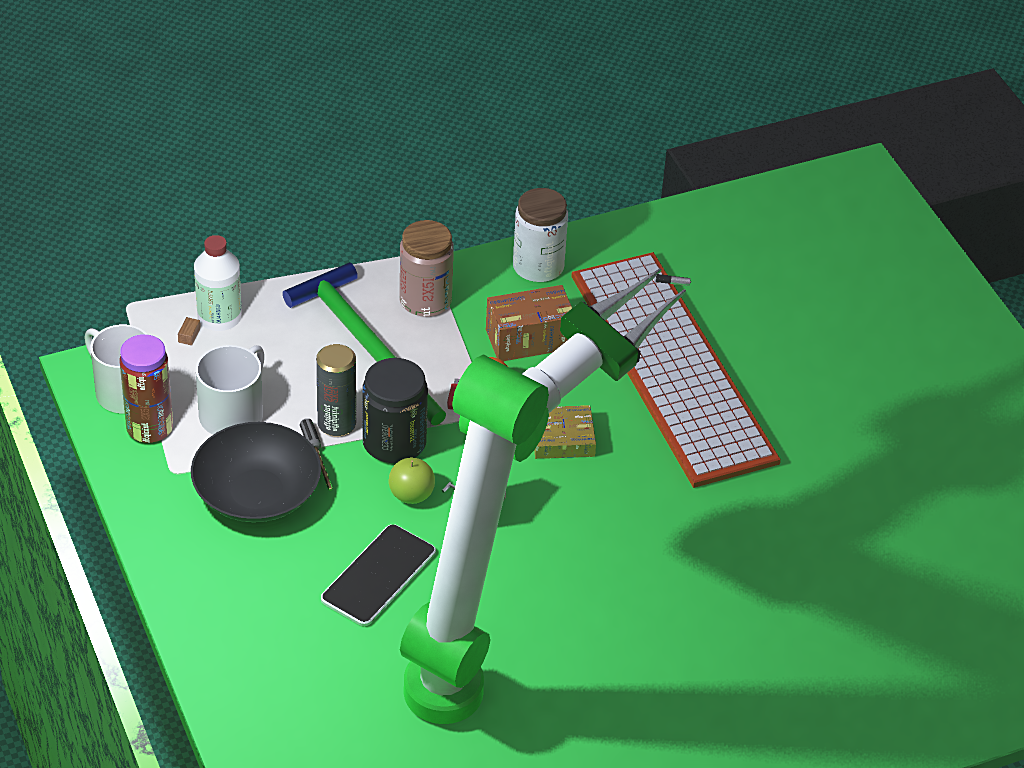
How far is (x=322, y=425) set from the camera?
3497 millimetres

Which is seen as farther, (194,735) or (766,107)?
(766,107)

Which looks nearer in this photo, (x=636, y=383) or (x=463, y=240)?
(x=636, y=383)

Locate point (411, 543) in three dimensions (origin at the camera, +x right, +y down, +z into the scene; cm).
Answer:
(-13.2, 20.9, 337.4)

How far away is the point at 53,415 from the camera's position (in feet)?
14.674

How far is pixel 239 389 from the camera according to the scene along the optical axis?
3.436 metres

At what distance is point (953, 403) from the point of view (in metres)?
3.603

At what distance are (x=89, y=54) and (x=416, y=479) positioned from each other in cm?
205.9

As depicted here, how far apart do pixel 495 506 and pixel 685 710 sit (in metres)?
0.413

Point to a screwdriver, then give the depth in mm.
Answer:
(315, 441), 3476 mm

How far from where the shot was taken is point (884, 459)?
3524 millimetres

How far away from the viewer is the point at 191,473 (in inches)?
133.57

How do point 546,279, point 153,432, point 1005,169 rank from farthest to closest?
point 1005,169 > point 546,279 > point 153,432

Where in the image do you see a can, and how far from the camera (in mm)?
[336, 390], 3436 mm

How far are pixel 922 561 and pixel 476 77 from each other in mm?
2044

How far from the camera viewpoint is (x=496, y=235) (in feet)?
15.867

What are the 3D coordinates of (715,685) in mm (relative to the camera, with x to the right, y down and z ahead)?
(257, 381, 3244)

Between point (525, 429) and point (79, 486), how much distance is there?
1612 mm

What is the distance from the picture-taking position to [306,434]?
348.7cm
